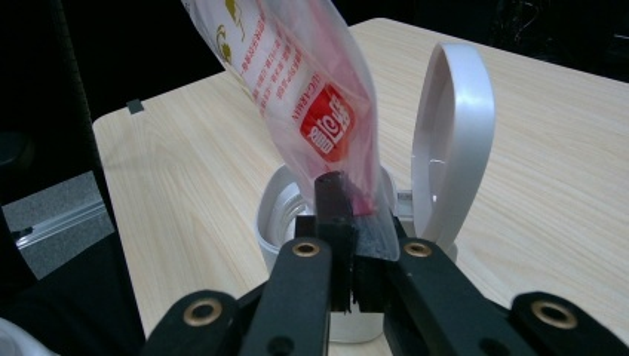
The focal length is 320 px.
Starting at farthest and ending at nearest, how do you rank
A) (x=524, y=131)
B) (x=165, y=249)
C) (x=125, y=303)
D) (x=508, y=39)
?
(x=508, y=39) > (x=524, y=131) > (x=125, y=303) > (x=165, y=249)

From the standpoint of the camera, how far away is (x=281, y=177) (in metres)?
0.20

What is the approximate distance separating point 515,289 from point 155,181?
1.193 feet

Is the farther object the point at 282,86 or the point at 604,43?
the point at 604,43

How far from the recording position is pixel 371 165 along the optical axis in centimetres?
8.3

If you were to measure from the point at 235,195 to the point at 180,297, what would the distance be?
0.375 ft

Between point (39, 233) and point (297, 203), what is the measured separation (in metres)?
1.35

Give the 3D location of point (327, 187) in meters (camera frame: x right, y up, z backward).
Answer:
(0.004, -0.003, -0.103)

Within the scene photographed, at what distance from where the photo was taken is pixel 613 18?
48.80 inches

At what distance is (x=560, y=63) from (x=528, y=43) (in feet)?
0.63

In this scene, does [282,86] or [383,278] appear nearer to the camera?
[383,278]

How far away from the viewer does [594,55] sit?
1.35 metres

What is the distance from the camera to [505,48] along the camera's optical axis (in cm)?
157.6

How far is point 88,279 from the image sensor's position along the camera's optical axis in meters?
0.35

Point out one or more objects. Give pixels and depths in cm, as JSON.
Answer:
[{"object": "lid", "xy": [454, 141], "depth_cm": 10.0}]

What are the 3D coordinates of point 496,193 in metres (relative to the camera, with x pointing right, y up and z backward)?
(0.170, -0.015, -0.299)

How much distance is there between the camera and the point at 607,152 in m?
0.32

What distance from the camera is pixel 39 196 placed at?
1.28 metres
